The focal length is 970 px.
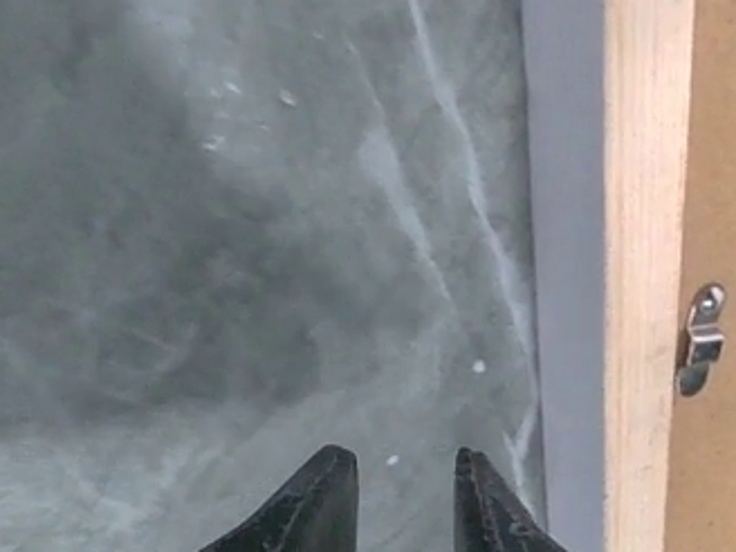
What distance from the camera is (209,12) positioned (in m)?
0.126

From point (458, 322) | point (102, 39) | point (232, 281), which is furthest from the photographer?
point (458, 322)

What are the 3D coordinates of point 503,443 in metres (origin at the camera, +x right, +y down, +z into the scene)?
(0.026, 0.032, 0.185)

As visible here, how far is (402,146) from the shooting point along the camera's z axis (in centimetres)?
14.7

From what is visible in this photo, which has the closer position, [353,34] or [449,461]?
[353,34]

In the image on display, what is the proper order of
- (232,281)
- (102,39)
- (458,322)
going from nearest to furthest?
(102,39) → (232,281) → (458,322)

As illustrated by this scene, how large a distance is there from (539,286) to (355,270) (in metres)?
0.036

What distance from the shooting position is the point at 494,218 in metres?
0.160

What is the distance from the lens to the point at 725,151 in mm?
163

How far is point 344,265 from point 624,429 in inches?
2.42

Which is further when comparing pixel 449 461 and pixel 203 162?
pixel 449 461

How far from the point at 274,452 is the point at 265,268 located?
0.034 metres

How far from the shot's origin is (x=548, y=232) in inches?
6.27

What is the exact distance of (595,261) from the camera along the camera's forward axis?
15.2 cm

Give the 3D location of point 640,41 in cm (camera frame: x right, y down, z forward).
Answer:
(3.7, -3.2, 13.2)

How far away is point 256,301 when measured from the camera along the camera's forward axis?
0.148 metres

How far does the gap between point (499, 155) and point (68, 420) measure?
77mm

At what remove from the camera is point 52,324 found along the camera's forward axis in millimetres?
135

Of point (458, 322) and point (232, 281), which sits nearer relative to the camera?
point (232, 281)

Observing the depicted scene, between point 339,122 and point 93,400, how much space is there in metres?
0.054

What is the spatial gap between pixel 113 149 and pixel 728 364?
12.7 centimetres

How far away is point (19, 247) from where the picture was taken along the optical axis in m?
0.129

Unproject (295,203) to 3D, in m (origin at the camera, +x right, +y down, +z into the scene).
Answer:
(-0.010, -0.010, 0.143)
